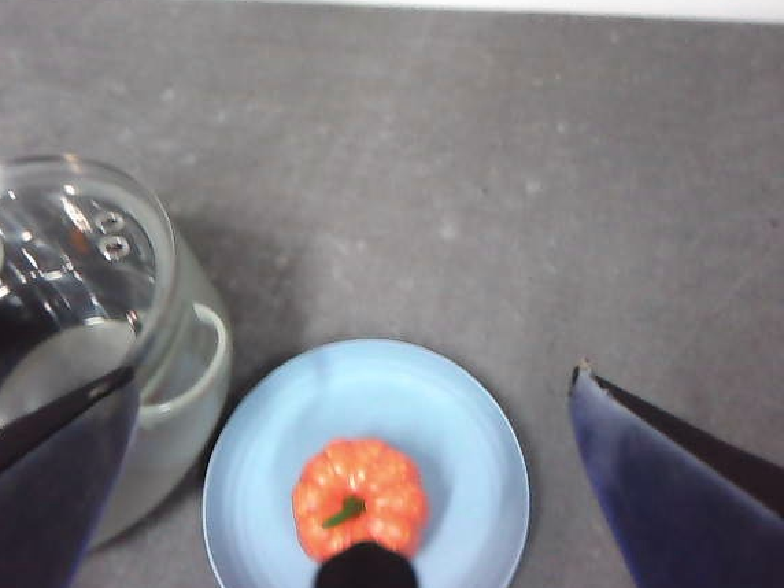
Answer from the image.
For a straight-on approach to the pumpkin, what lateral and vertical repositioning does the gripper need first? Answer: 0.2 cm right, then 17.2 cm down
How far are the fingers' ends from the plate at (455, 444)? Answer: 29.7 cm
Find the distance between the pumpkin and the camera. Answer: 34.6 cm
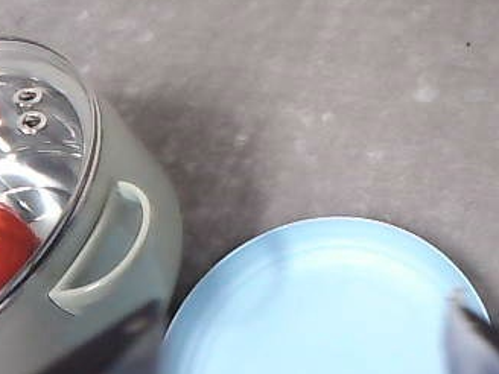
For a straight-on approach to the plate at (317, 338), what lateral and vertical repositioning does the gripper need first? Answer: 0.8 cm right, then 16.6 cm down
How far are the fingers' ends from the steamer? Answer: 25.7 cm
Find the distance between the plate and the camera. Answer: 41.8 cm
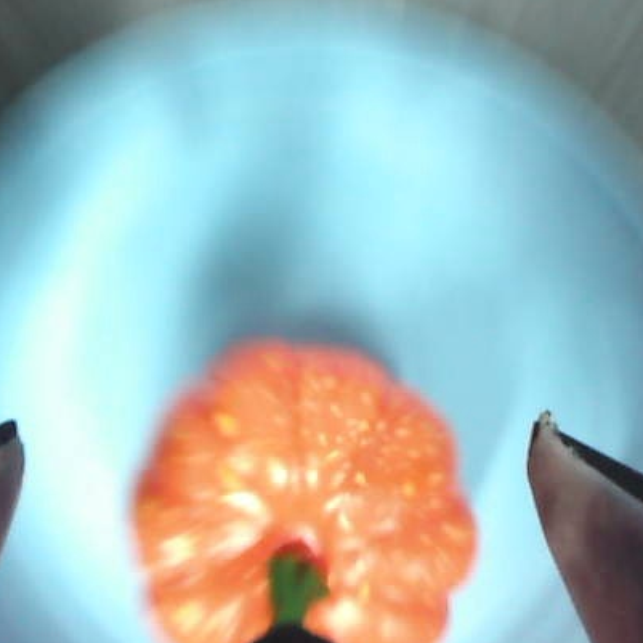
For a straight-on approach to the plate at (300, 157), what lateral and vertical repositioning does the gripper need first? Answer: 0.6 cm right, then 3.7 cm up
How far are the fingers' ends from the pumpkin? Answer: 2.1 cm
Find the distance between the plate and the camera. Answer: 20.0 cm
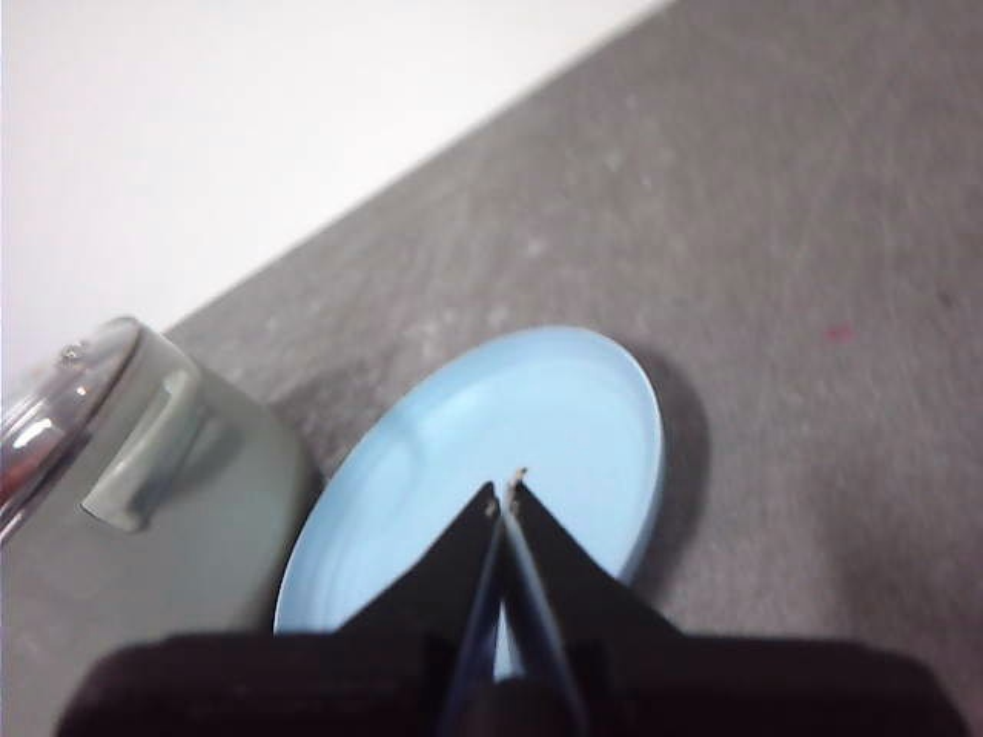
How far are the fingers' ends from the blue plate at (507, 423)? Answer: 21.6 cm
